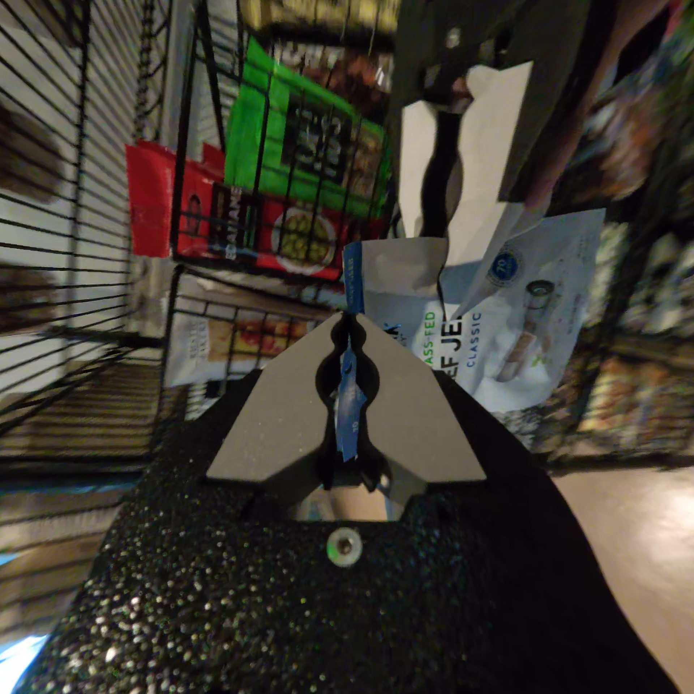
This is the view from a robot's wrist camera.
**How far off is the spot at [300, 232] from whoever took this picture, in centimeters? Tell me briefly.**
I'd say 22.6cm.

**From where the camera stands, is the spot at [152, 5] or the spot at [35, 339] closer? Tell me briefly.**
Going with the spot at [35, 339].

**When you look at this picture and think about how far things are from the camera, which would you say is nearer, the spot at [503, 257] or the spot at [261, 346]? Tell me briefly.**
Looks like the spot at [503, 257].

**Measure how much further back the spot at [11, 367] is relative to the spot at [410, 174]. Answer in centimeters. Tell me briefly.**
That's about 17.1cm.

